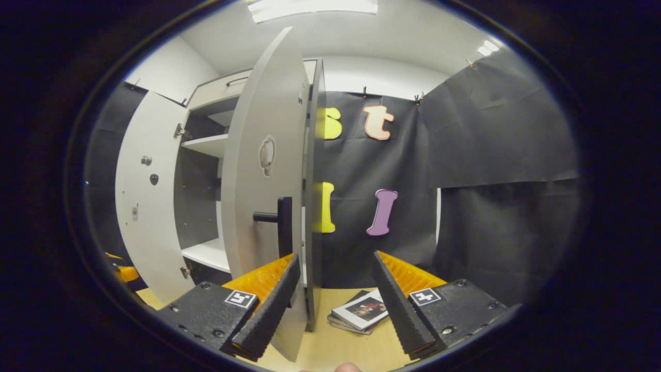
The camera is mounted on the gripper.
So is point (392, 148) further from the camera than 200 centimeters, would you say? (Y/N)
N

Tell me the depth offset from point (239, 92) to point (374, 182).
47.7 centimeters.

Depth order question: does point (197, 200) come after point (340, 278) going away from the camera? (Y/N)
N

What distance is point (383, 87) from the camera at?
The depth is 90.5 centimeters.

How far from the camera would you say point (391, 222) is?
Roughly 85.4 centimeters from the viewpoint.

